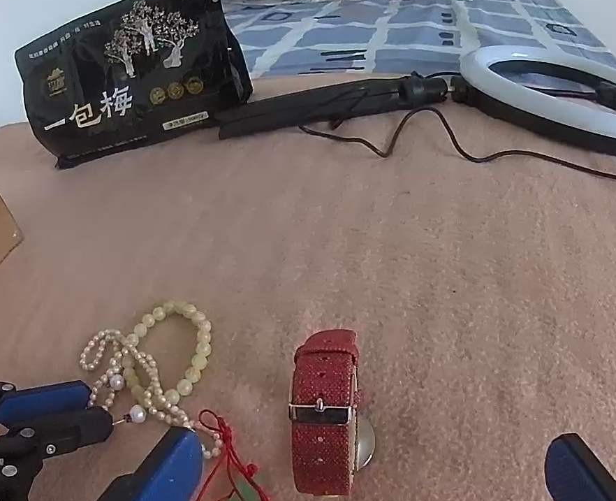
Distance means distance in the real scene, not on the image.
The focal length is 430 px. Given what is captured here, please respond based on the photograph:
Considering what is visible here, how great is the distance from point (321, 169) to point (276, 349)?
15.8cm

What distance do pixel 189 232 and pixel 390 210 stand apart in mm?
135

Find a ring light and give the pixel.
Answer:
[575, 101]

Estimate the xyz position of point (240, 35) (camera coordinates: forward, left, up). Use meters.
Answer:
(0.733, 0.136, 0.404)

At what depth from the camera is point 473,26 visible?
64.5cm

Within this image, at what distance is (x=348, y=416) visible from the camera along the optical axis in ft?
0.402

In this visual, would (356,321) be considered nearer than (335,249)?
Yes

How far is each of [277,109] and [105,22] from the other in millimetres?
198

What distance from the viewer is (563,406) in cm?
15.4

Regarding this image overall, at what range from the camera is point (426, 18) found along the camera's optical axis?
0.704m

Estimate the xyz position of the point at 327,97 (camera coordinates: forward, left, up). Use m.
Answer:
(0.362, -0.014, 0.135)

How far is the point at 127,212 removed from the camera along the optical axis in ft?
1.058

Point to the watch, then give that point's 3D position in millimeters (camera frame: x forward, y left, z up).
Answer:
(325, 422), at (123, -4, -52)

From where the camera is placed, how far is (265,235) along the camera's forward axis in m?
0.270

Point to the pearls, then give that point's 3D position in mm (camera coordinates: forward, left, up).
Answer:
(107, 353), at (221, 116, -54)

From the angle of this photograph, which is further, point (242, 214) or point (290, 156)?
point (290, 156)

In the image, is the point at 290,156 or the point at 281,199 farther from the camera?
the point at 290,156

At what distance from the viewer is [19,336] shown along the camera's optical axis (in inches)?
9.66

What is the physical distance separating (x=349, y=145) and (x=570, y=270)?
195 millimetres

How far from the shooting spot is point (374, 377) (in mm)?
184
